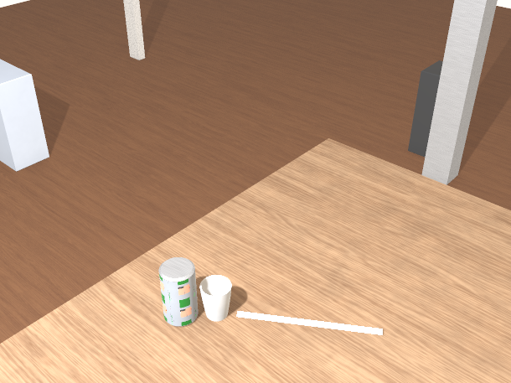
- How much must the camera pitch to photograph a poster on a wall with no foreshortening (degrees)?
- 34°
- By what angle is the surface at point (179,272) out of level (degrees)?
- 1°
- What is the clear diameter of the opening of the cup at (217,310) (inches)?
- 2.1 inches
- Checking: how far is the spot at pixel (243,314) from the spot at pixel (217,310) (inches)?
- 2.3 inches
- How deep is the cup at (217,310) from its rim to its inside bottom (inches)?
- 2.5 inches
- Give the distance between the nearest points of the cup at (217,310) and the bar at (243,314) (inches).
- 0.7 inches
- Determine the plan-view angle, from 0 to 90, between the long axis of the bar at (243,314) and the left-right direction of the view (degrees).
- 9°
